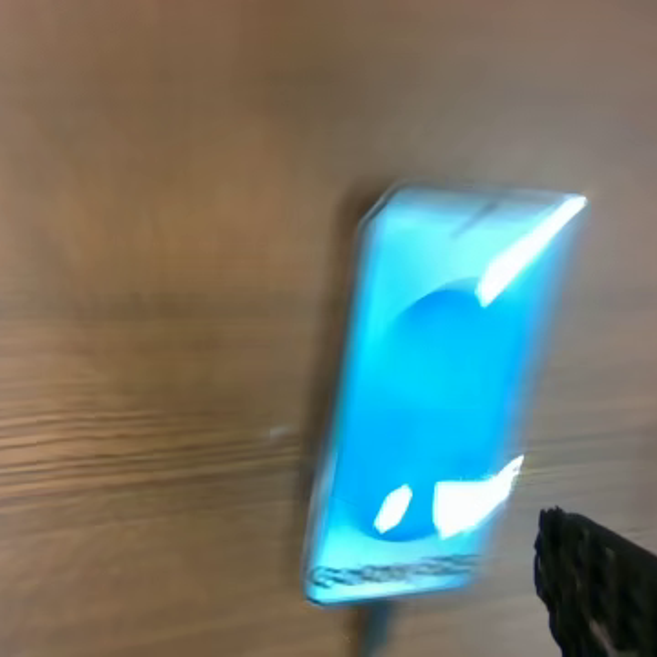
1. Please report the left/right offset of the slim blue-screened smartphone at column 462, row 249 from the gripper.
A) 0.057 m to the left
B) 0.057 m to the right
B
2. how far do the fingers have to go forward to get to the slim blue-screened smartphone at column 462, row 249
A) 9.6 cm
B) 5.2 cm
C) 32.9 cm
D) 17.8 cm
A
